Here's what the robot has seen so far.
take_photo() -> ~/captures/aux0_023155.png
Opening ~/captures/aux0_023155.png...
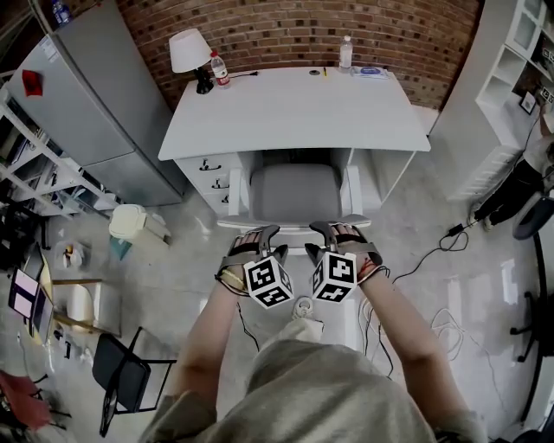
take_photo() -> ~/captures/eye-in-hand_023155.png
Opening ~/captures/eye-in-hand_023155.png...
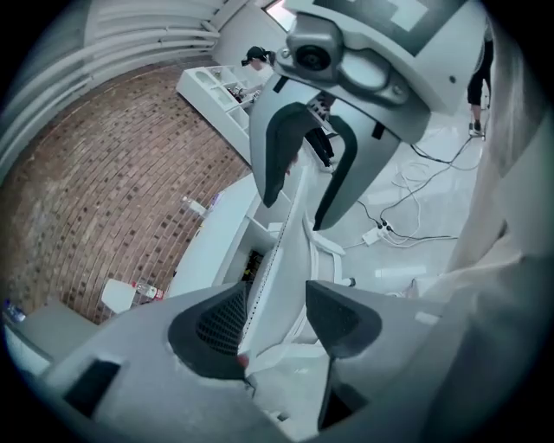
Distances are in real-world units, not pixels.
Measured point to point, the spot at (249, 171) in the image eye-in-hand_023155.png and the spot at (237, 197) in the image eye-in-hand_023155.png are 0.988 m apart.
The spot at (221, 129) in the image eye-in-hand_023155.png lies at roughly 1.232 m from the camera.
